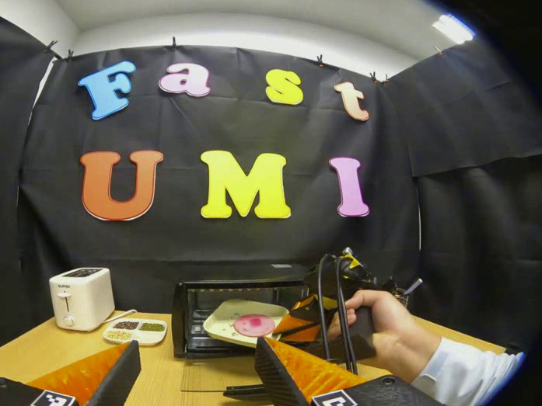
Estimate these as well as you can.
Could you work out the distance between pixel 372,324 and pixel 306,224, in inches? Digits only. 26.4
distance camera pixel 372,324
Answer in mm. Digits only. 237
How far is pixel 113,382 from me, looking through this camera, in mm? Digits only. 67
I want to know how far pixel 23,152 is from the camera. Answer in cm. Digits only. 56.6
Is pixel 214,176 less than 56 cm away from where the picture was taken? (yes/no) No
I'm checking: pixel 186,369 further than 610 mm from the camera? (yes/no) No
